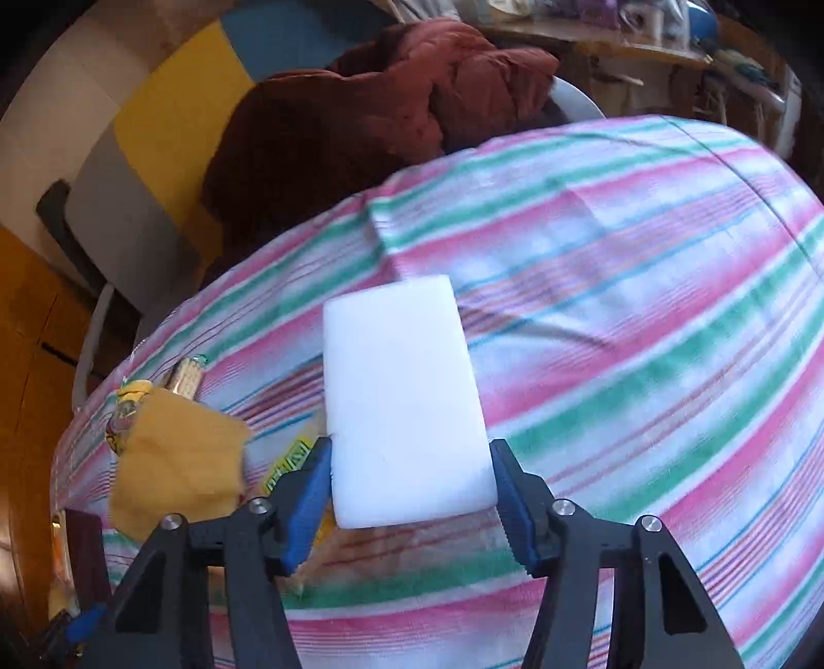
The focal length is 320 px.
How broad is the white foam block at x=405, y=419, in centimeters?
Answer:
~5.6 cm
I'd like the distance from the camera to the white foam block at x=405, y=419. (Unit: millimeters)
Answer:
~109 mm
